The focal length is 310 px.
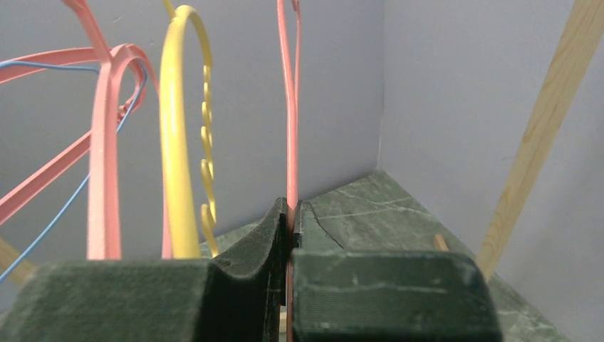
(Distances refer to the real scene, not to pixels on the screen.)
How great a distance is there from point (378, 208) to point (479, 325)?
2.257 feet

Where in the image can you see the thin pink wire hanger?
[290,107]

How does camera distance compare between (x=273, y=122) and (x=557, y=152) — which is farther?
(x=273, y=122)

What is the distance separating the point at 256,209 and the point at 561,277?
0.57 metres

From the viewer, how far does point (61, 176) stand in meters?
0.52

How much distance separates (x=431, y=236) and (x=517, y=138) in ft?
0.87

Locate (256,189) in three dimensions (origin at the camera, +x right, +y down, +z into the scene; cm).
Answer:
(-11.6, 4.6, 69.8)

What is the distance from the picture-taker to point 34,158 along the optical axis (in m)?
0.49

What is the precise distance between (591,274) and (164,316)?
54.4 centimetres

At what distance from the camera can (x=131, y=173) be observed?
22.42 inches

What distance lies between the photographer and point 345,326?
2.9 centimetres

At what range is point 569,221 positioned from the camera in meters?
0.40

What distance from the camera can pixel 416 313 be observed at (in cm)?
3.0

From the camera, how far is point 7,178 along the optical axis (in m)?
0.49

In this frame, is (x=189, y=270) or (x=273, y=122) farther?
(x=273, y=122)

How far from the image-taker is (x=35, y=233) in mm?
562

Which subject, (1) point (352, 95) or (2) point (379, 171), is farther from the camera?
(2) point (379, 171)

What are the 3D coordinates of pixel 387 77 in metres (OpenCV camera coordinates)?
(0.172, -0.199, 0.666)
